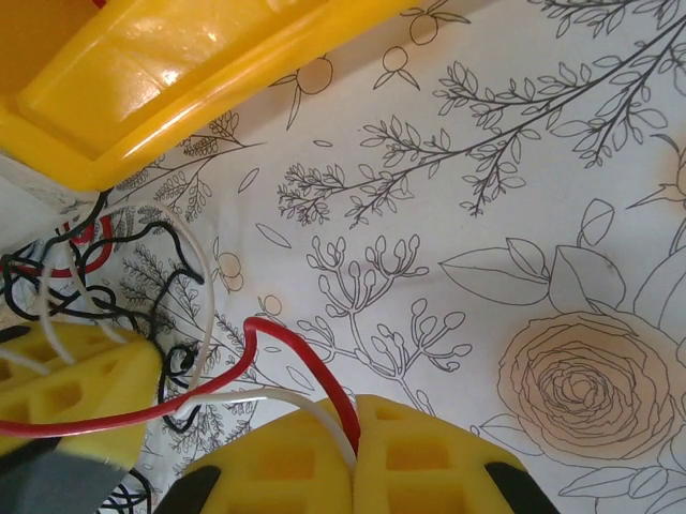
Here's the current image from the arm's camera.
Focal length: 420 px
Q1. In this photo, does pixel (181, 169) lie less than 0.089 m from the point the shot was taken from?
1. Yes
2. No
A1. 2

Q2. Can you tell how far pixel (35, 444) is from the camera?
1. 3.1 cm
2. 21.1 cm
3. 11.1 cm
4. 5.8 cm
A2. 3

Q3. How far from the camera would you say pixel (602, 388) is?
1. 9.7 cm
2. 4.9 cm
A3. 1

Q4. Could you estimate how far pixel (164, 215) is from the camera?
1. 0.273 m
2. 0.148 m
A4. 2

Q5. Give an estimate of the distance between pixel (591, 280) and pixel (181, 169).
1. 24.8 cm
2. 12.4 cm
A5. 2

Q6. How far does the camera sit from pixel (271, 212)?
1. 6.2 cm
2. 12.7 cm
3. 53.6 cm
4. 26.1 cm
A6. 2

